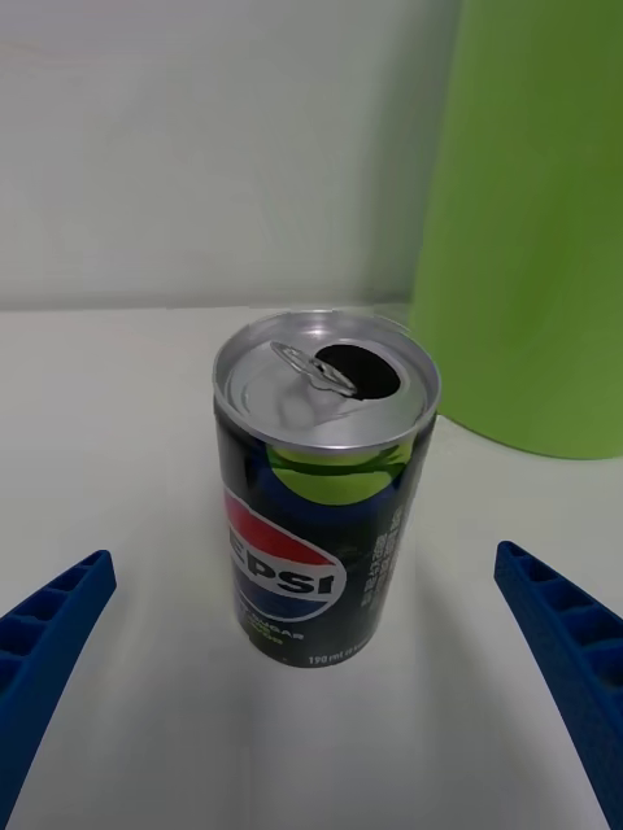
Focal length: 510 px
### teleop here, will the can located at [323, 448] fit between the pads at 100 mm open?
Yes

